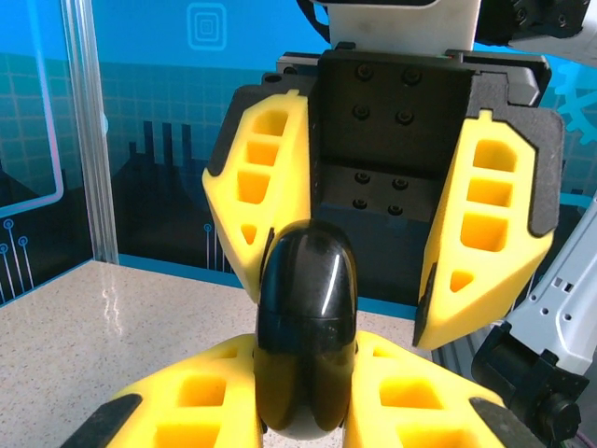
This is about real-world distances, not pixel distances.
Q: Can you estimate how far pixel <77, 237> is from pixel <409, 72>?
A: ~32.8 inches.
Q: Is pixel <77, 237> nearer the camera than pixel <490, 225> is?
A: No.
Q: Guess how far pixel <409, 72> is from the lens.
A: ~4.8 inches.
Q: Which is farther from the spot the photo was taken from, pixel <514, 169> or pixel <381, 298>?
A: Pixel <381, 298>.
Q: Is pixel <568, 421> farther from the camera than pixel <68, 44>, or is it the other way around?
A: Pixel <68, 44>.
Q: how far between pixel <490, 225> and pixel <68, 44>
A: ~32.9 inches.
